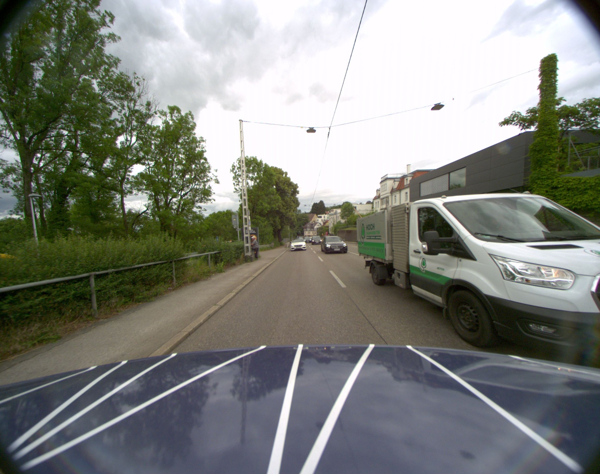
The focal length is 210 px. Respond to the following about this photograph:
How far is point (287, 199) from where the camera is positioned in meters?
37.5

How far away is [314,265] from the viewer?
38.4 feet

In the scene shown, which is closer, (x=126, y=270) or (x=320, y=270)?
(x=126, y=270)

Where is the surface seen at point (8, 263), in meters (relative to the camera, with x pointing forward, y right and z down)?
(3.32, -4.60, 0.38)

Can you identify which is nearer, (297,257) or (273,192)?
(297,257)

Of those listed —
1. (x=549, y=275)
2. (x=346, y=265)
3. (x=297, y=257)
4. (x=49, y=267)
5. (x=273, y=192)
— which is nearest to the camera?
(x=549, y=275)

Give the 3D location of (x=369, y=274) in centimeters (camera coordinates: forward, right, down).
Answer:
(695, 225, 114)

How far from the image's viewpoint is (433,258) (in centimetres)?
349

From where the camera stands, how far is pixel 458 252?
3383 mm

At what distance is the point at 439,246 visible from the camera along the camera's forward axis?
3698 mm

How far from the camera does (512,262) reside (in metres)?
2.98

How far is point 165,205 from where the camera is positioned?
82.3ft

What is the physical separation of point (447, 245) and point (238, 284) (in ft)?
20.9

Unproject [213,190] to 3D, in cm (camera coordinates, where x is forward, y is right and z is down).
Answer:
(3060, -1281, -709)

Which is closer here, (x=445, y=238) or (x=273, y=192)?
(x=445, y=238)

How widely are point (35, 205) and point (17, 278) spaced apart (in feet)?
73.1

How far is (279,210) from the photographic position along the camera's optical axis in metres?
36.3

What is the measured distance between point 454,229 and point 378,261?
75.2 inches

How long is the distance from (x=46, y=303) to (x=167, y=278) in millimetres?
2888

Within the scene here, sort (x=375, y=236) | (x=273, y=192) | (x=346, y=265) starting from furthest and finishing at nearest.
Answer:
(x=273, y=192)
(x=346, y=265)
(x=375, y=236)

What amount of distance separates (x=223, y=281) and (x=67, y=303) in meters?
4.60

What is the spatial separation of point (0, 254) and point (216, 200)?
95.5ft

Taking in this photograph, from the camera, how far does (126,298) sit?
491cm
